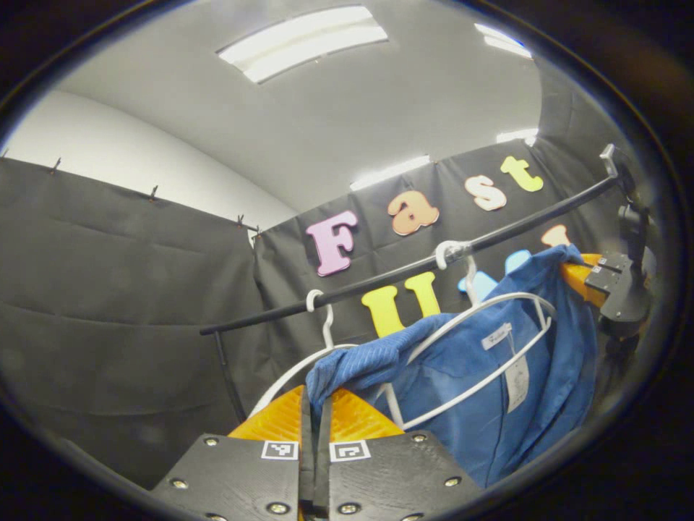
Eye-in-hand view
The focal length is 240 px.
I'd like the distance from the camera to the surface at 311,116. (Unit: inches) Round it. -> 70
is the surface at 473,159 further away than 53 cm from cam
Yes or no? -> yes
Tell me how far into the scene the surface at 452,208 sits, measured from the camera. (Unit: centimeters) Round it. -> 94
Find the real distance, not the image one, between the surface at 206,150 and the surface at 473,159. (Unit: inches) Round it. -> 100
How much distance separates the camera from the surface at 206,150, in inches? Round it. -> 77
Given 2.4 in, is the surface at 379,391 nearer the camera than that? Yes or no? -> no
